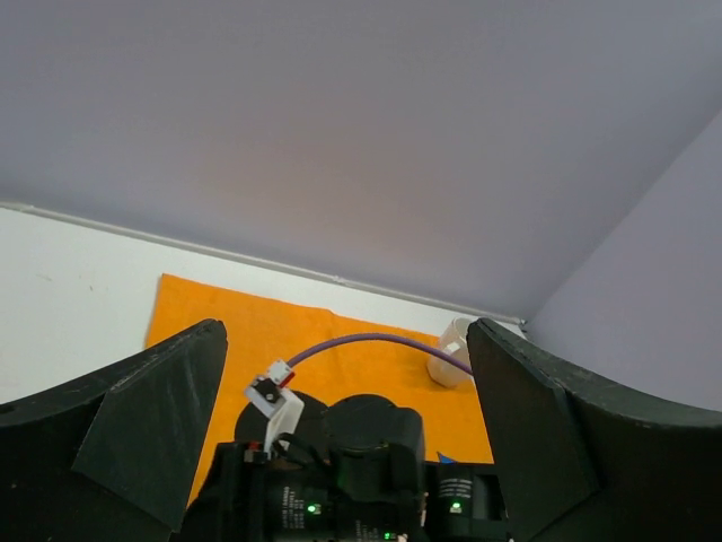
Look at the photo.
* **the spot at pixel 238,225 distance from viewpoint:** 0.792 metres.
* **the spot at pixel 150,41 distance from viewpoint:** 0.581 metres.
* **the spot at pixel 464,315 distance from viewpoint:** 1.028 metres.
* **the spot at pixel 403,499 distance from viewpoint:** 0.310 metres.
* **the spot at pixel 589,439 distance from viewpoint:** 0.072 metres.
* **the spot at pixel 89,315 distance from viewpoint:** 0.568 metres.
